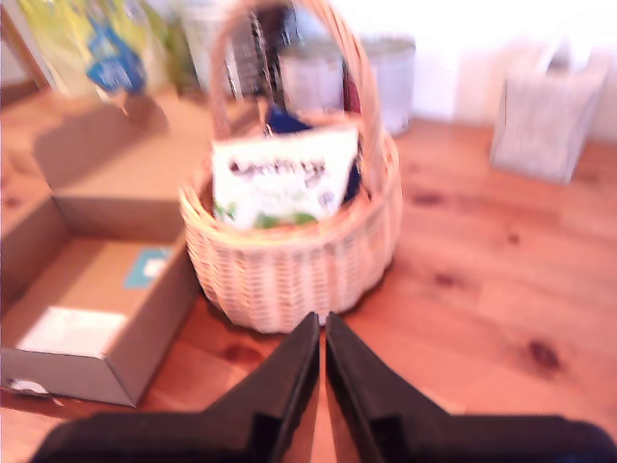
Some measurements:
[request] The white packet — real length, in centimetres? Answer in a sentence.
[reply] The estimate for the length of the white packet is 10.7 centimeters.
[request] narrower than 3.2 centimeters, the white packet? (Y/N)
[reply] N
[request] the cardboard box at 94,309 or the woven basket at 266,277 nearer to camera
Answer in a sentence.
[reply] Of the cardboard box at 94,309 and the woven basket at 266,277, the one in front from the camera's view is the woven basket.
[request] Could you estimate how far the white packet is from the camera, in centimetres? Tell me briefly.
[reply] The white packet is at a depth of 33.8 centimeters.
